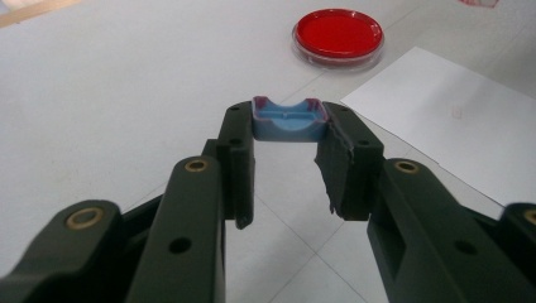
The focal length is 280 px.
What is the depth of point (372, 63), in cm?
23.5
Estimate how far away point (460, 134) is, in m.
0.19
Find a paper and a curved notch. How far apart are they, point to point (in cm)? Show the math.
Paper: at (455, 119), depth ≈ 19.4 cm
Curved notch: at (288, 119), depth ≈ 8.5 cm
Offset in the image plane ≈ 12.8 cm
Depth offset = 19.4 - 8.5 = 10.9 cm
Distance = sqrt(offset in the image plane^2 + depth offset^2) = sqrt(12.8^2 + 10.9^2) = 16.8 cm
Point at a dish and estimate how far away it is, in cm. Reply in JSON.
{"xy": [339, 34], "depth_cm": 24.2}
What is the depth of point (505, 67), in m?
0.23
